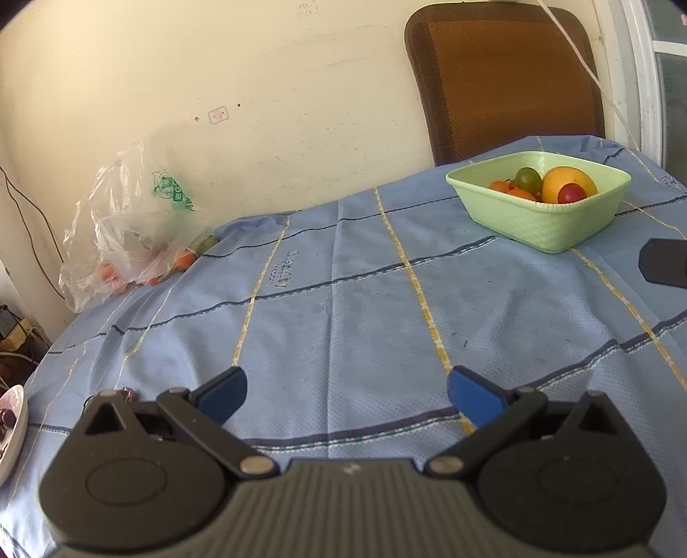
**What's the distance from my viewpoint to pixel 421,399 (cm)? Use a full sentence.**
Pixel 421,399 appears at a camera distance of 17.3 centimetres.

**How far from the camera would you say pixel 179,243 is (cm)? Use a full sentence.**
Pixel 179,243 is at a depth of 46.4 centimetres.

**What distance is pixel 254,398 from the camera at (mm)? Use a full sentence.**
Pixel 254,398 sits 208 millimetres from the camera.

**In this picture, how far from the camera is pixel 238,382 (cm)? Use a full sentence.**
Pixel 238,382 lies at roughly 12.4 centimetres from the camera.

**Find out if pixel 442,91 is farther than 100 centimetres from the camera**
No

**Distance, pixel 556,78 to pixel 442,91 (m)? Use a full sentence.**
The vector from pixel 556,78 to pixel 442,91 has a length of 0.230 metres.

